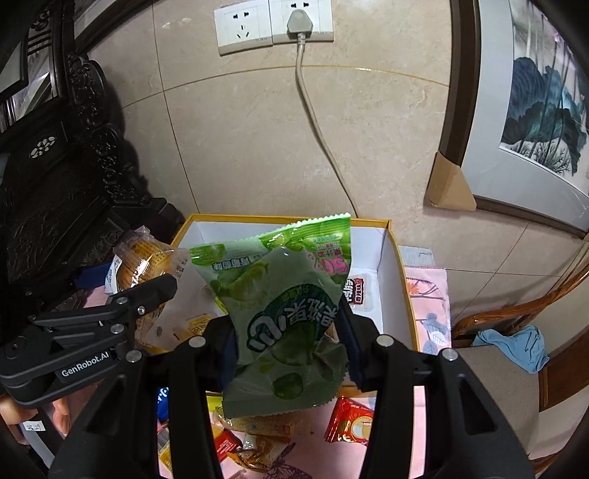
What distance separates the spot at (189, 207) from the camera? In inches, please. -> Roughly 19.6 inches.
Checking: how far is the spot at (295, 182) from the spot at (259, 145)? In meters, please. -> Roughly 0.092 meters.
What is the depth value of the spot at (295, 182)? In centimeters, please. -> Roughly 39.9 centimeters.
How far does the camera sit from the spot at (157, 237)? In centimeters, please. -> Roughly 46.3 centimeters.
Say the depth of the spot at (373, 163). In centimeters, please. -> Roughly 34.0 centimeters.
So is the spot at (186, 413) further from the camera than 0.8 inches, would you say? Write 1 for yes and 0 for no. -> 1
